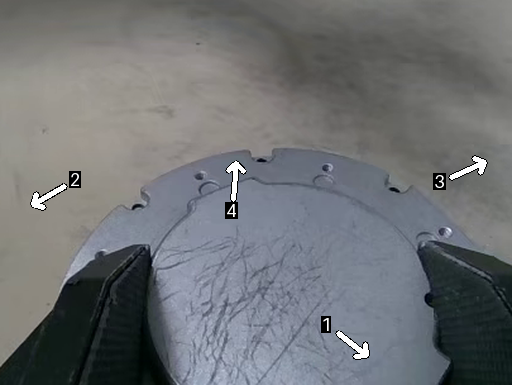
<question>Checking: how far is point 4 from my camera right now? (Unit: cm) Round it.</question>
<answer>12 centimeters</answer>
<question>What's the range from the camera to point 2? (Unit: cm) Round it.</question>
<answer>16 centimeters</answer>
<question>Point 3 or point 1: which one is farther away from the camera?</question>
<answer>Point 3</answer>
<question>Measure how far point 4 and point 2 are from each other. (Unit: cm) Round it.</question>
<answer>8 centimeters</answer>
